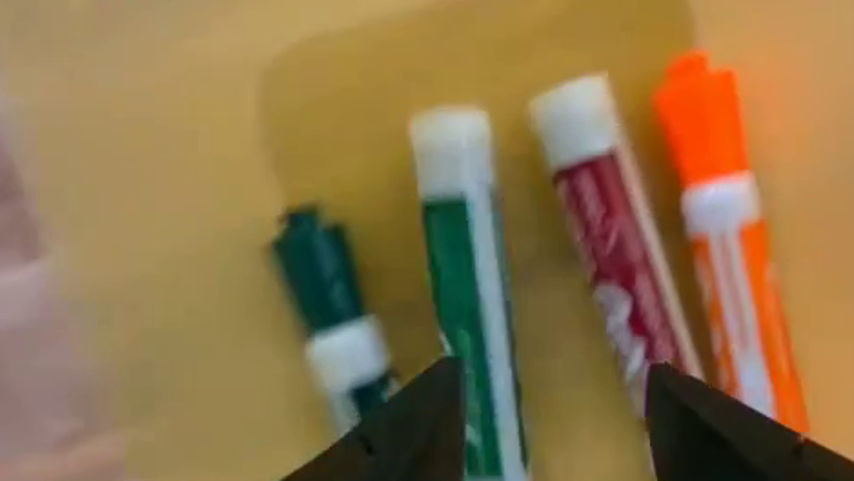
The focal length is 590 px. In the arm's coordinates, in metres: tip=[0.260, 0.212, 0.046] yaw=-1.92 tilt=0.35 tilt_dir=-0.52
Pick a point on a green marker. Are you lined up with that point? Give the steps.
Green marker: at (450, 130)
Going straight down, the gripper lands at: (540, 358)
Error right in the picture ≈ -0.021 m
Error up in the picture ≈ 0.052 m
Picture right, in the arm's axes = (cos(yaw), sin(yaw)) = (cos(-1.92), sin(-1.92)) = (-0.342, -0.940)
Picture up, in the arm's axes = (-sin(yaw), cos(yaw)) = (0.940, -0.342)
Move = error right × picture right + error up × picture up = -0.021 × (-0.342, -0.940) + 0.052 × (0.940, -0.342) = (0.056, 0.002) m
New position = tip + move = (0.260, 0.212) + (0.056, 0.002) = (0.316, 0.214) m
Distance to move = √(0.056² + 0.002²) = 0.056 m
Lined up (within 0.02 m)? 0.056 ≥ 0.02, so no
